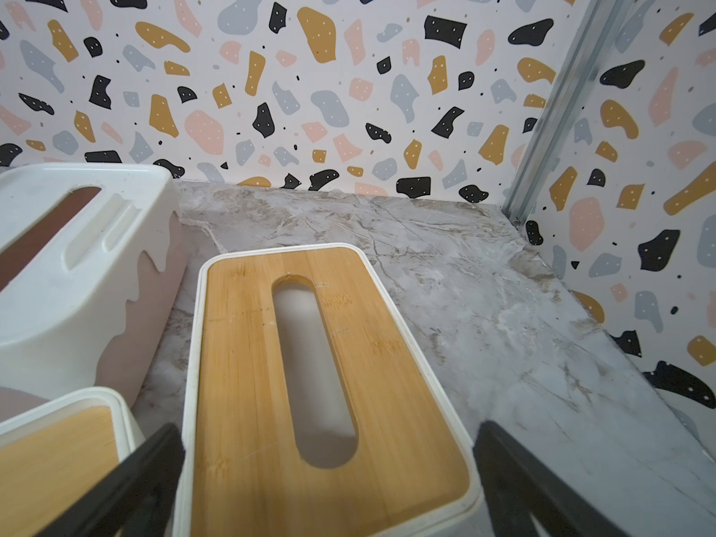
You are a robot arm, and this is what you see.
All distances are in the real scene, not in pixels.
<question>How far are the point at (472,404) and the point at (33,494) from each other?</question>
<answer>9.4 in</answer>
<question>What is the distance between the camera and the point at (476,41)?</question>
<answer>15.9 in</answer>
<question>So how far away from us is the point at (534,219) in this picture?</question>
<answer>20.0 in</answer>
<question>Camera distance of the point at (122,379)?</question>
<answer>6.5 in</answer>
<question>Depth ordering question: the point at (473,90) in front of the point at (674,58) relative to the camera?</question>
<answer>no</answer>
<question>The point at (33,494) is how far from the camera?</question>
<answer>4.1 in</answer>
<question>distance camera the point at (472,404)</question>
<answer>8.9 in</answer>
